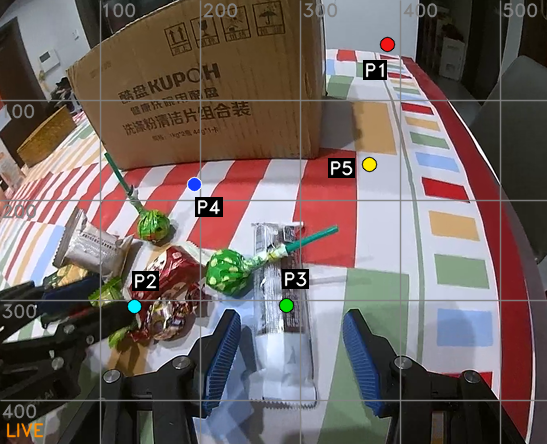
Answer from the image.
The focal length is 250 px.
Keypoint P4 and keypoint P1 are 1290 mm apart.
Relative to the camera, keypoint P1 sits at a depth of 916 mm.
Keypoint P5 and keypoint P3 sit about 134 mm from each other.
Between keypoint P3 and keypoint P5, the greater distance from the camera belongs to keypoint P5.
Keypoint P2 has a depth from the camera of 126 mm.
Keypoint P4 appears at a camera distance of 207 mm.
